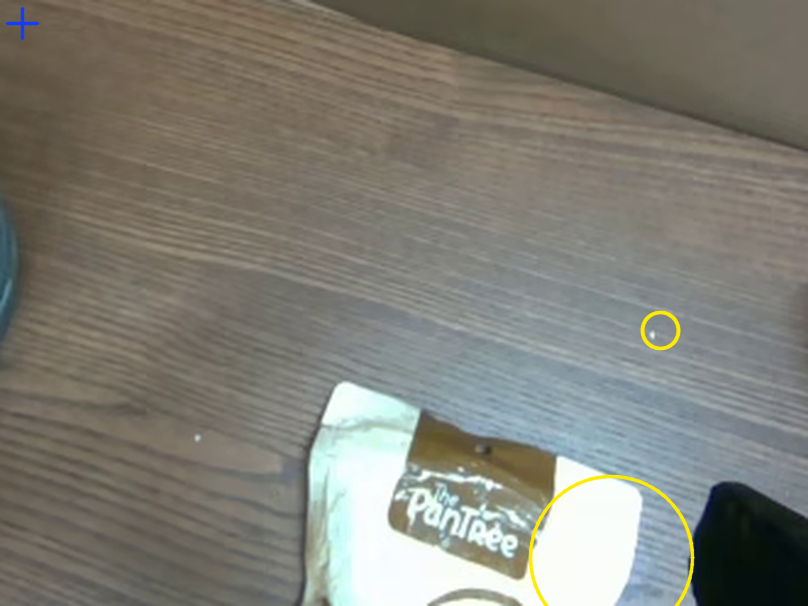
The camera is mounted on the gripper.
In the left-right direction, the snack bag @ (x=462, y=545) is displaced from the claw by 7.1 cm right.
